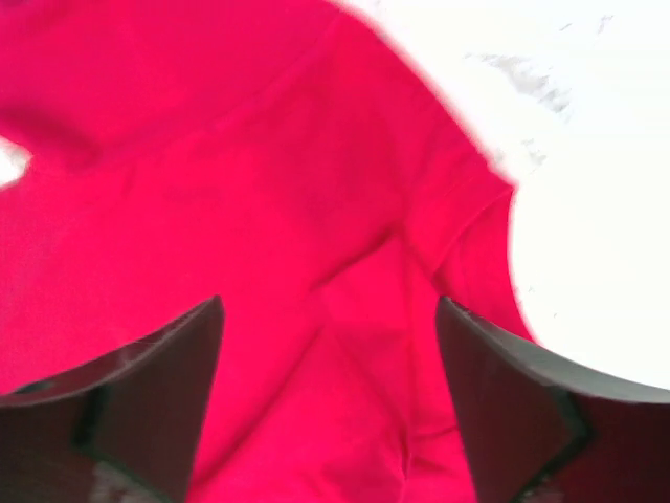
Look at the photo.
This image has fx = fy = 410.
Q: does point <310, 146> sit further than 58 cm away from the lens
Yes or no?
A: No.
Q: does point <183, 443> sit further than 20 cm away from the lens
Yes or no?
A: No.
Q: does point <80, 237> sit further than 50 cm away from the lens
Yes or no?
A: No.
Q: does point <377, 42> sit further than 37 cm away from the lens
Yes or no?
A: No.
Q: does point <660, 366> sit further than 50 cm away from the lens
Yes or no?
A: No.
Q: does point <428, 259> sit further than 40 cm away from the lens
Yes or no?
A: No.
